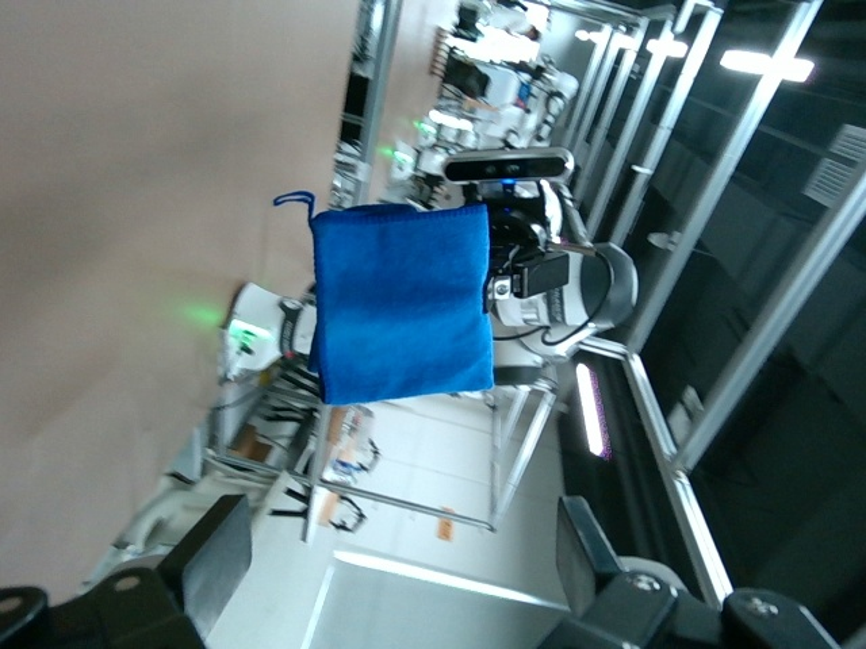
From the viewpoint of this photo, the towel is 30.6 cm away.
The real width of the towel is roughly 9.9 cm.
